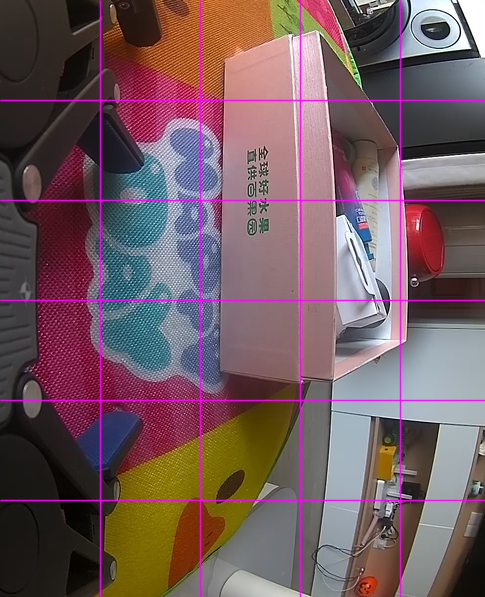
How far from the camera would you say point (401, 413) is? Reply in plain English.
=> Its depth is about 60.2 inches.
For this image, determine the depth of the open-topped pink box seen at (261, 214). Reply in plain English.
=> I'd estimate 7.4 inches.
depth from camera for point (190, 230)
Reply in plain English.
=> About 7.3 inches.
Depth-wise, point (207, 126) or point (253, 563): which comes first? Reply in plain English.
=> Point (207, 126) is closer.
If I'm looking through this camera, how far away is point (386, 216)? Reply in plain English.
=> 13.0 inches from the camera.
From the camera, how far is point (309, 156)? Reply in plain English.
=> It's about 6.8 inches away.
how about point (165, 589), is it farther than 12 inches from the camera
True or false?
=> False
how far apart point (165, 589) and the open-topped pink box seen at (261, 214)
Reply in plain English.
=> Looks like 9.7 inches.
